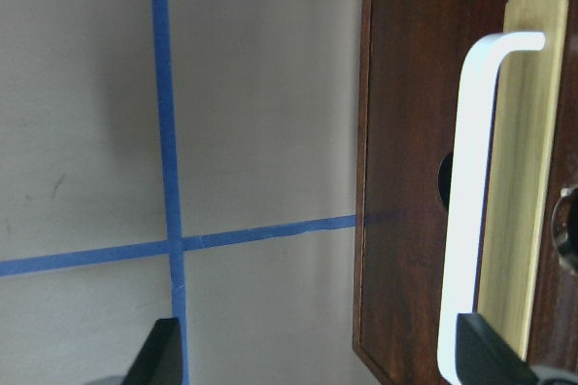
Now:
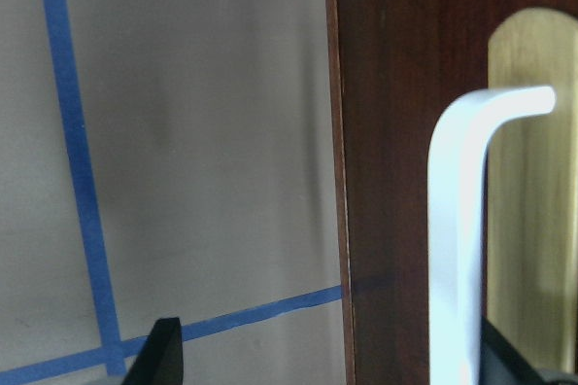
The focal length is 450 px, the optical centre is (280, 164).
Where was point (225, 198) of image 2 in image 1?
[270, 133]
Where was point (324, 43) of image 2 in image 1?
[358, 15]
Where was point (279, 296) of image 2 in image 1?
[305, 218]
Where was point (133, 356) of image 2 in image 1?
[190, 250]
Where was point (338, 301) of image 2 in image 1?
[353, 228]
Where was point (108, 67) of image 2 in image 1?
[192, 19]
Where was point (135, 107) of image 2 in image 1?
[209, 53]
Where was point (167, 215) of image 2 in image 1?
[225, 141]
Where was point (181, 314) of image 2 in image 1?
[228, 222]
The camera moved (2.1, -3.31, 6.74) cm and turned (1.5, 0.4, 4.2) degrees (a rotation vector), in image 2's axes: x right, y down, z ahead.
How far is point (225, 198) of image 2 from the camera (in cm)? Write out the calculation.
In image 1: (270, 133)
Lens distortion: small
Without the rotation = (270, 133) rotated by (-1.5, -0.4, -4.2) degrees = (265, 146)
Disparity in y = 146 − 198 = -52 px
Pixels from centre = 146 − 164 = -18 px
Depth = (focal length × move down − pixels from centre × move ahead) / disparity = (450 × (-3.31) − (-18) × 6.74) / (-52) = (-1489.5 − (-121.32)) / (-52) = -1368.18 / (-52) = 26.3 cm
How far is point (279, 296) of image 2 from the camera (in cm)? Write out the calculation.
In image 1: (305, 218)
Lens distortion: small
Without the rotation = (305, 218) rotated by (-1.5, -0.4, -4.2) degrees = (306, 228)
Disparity in y = 228 − 296 = -68 px
Pixels from centre = 228 − 164 = 64 px
Depth = (focal length × move down − pixels from centre × move ahead) / disparity = (450 × (-3.31) − 64 × 6.74) / (-68) = (-1489.5 − 431.36) / (-68) = -1920.86 / (-68) = 28.2 cm
